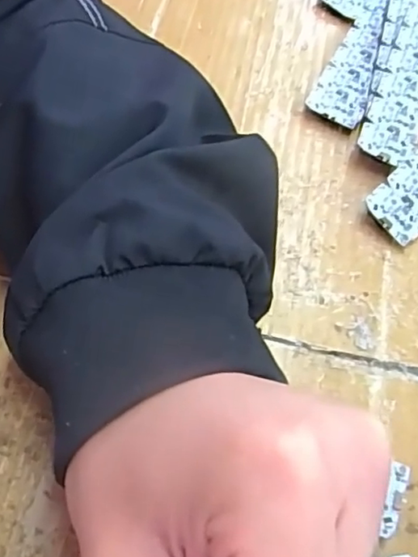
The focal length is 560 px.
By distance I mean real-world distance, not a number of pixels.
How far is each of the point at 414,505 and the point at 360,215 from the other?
13.3cm

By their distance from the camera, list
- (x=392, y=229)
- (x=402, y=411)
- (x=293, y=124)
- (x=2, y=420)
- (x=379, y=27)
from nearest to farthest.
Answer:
(x=2, y=420) → (x=402, y=411) → (x=392, y=229) → (x=293, y=124) → (x=379, y=27)

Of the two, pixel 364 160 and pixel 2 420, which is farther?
pixel 364 160

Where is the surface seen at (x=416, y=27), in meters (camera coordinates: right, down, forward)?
(0.114, -0.139, 0.326)

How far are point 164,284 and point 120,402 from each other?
4.2 cm

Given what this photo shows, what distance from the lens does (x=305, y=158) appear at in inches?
11.53

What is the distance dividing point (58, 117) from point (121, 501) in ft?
0.42

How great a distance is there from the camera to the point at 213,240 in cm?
17.8

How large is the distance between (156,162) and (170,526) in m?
0.11

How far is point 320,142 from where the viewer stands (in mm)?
299

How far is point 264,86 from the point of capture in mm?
313

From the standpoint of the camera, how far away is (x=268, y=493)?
11.0 cm

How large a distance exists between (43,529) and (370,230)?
196 mm

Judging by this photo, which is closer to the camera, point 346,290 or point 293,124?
point 346,290

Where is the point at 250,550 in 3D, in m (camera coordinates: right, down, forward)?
(0.008, 0.053, 0.109)

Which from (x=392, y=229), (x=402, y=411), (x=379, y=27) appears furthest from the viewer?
(x=379, y=27)

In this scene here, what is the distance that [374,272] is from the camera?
0.27 meters

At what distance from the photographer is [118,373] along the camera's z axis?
0.477 feet

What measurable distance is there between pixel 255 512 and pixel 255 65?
0.879 ft

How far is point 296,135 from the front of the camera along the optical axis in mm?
302

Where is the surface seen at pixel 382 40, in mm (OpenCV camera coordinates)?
(96, -134, 328)

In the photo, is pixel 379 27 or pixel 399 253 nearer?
pixel 399 253

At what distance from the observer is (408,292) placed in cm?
26.3
